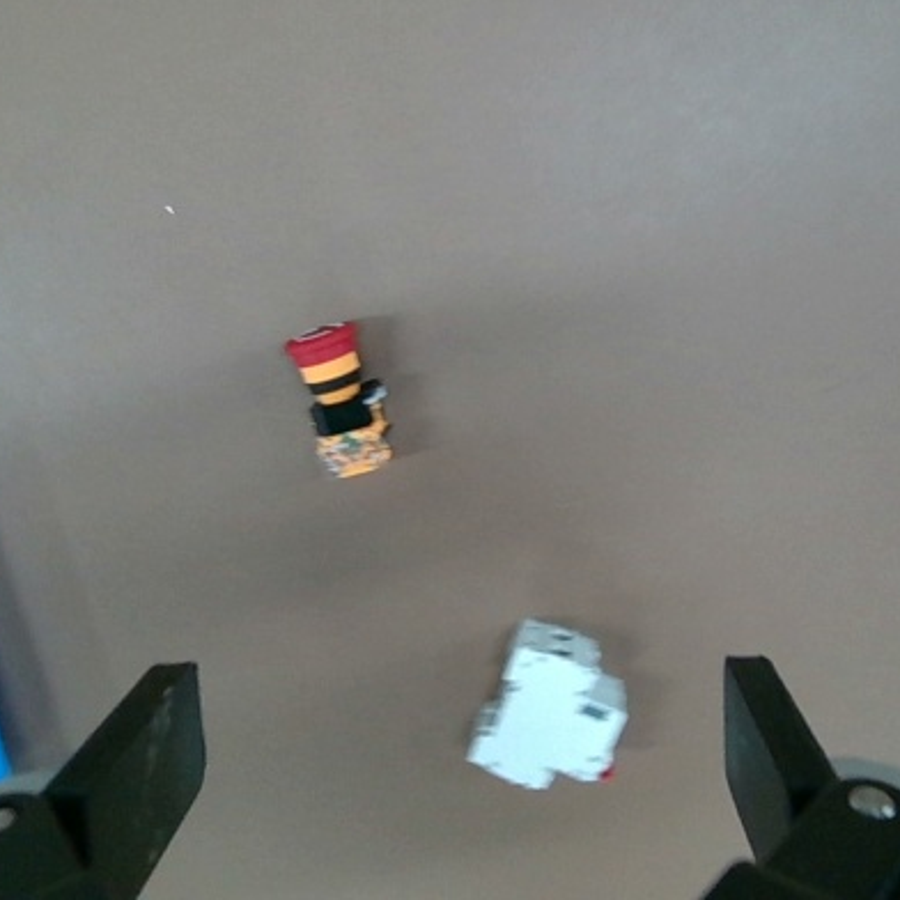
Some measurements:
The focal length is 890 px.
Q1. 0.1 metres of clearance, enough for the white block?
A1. Yes.

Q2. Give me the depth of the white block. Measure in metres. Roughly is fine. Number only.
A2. 0.47

